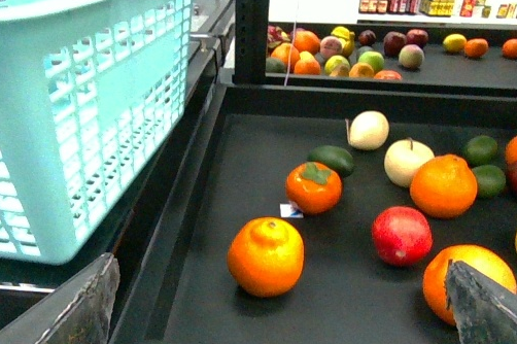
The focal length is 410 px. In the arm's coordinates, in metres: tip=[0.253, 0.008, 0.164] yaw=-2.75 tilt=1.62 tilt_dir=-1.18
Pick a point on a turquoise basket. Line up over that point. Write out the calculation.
Turquoise basket: at (40, 99)
Where the gripper would land: below the picture
Error right in the picture ≈ -0.126 m
Error up in the picture ≈ 0.155 m
Picture right, in the arm's axes = (cos(yaw), sin(yaw)) = (cos(-2.75), sin(-2.75)) = (-0.924, -0.382)
Picture up, in the arm's axes = (-sin(yaw), cos(yaw)) = (0.382, -0.924)
Move = error right × picture right + error up × picture up = -0.126 × (-0.924, -0.382) + 0.155 × (0.382, -0.924) = (0.176, -0.095) m
Goal = tip + move = (0.253, 0.008) + (0.176, -0.095) = (0.429, -0.087) m
Length of the move = √(0.176² + (-0.095)²) = 0.200 m
Lined up before the move (within 0.02 m)? 0.200 ≥ 0.02, so no
